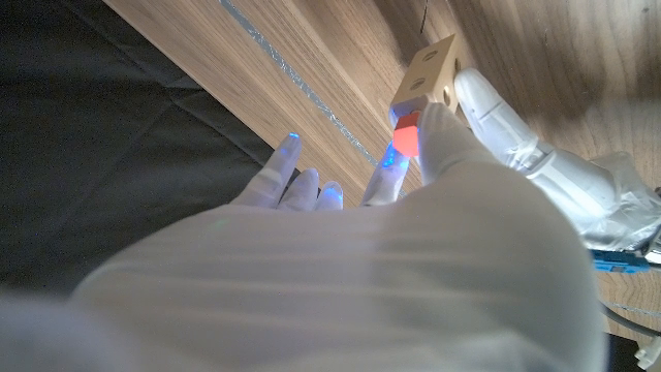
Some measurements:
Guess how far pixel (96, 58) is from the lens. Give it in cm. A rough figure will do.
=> Approx. 41 cm
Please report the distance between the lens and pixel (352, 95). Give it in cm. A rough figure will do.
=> Approx. 32 cm
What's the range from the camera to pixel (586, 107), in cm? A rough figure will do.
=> Approx. 21 cm
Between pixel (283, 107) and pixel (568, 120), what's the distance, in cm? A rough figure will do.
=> Approx. 38 cm
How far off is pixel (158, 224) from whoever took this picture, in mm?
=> Approx. 446 mm
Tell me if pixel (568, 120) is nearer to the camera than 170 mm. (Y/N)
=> N
